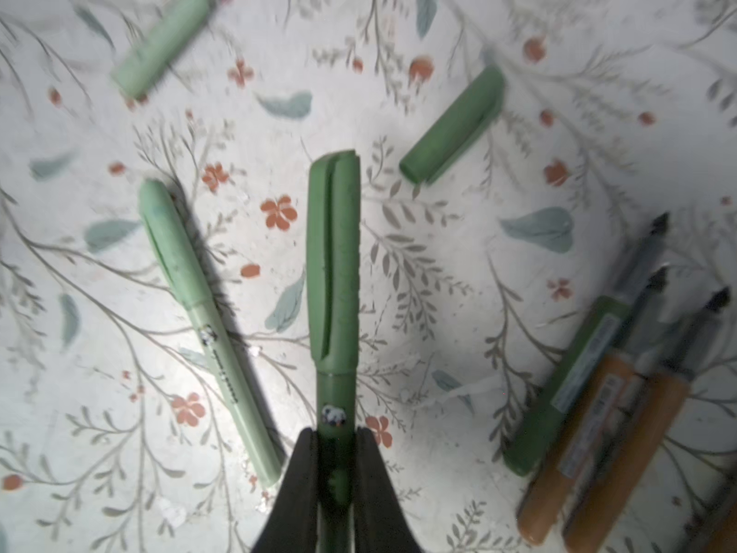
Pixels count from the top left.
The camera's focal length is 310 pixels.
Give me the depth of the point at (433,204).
Roughly 14.7 cm
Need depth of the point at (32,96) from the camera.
Roughly 14.1 cm
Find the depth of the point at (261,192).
Roughly 14.4 cm
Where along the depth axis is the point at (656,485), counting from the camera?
Roughly 14.7 cm
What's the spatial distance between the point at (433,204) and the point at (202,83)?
Roughly 12.6 cm
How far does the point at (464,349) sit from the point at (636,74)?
Roughly 14.3 cm
